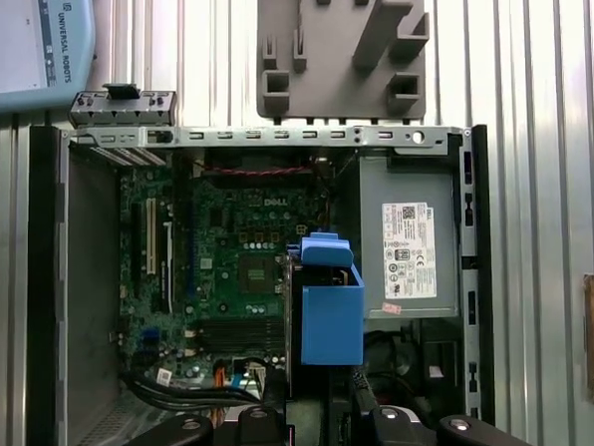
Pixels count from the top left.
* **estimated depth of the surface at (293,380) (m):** 0.130
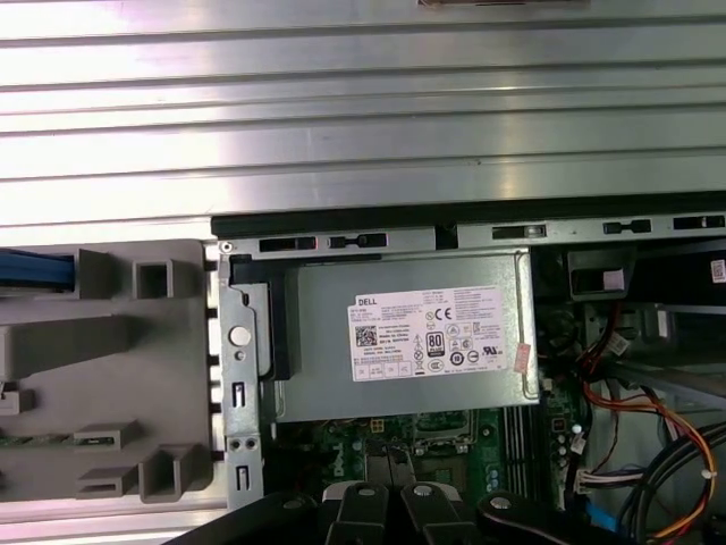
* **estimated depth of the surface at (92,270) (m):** 0.345
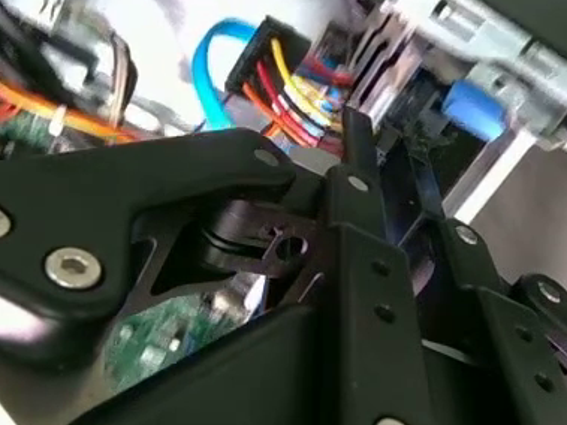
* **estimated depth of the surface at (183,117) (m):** 0.332
